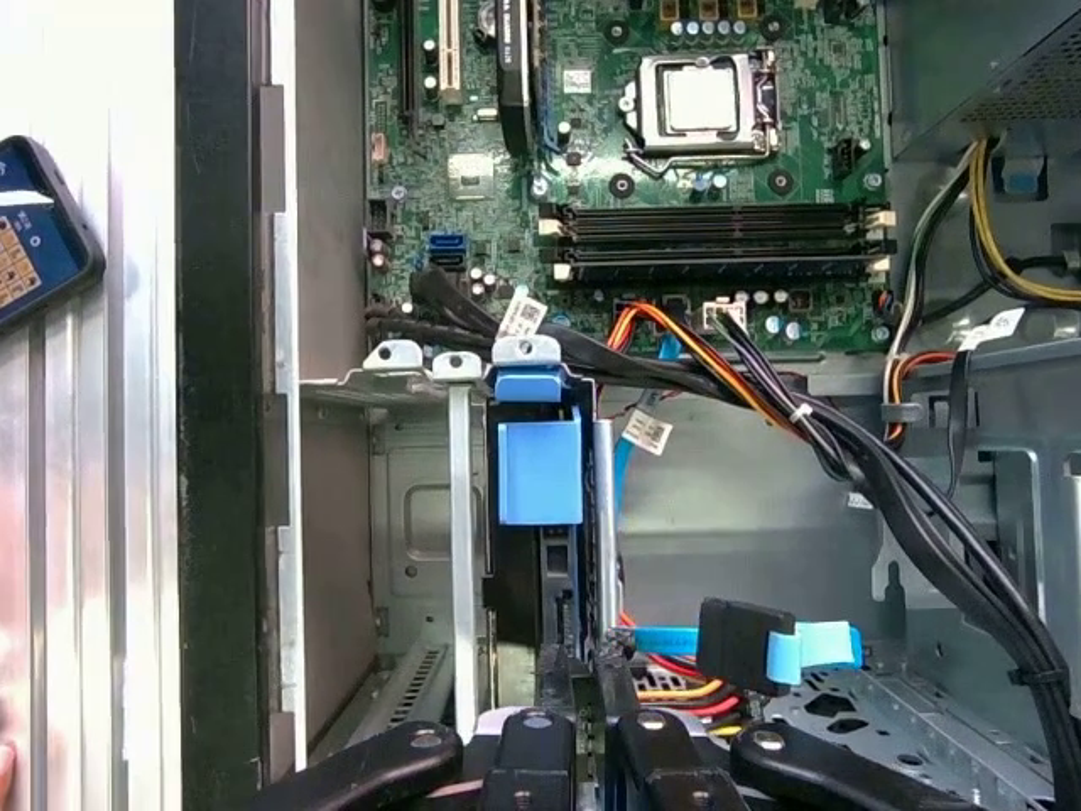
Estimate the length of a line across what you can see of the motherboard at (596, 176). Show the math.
Real size ≈ 24.3 cm
Edges: (369, 176), (885, 176)
Size in pixels = 885 - 369 = 516 px
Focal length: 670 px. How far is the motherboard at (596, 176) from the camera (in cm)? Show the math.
Depth = focal length · real size / size in pixels = 670 · 24.3 / 516 = 31.6 cm
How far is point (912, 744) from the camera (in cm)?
23.6
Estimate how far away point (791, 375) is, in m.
0.315
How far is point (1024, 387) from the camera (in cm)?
22.5
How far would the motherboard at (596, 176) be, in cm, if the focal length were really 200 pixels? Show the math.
Depth = focal length · real size / size in pixels = 200 · 24.3 / 516 = 9.4 cm
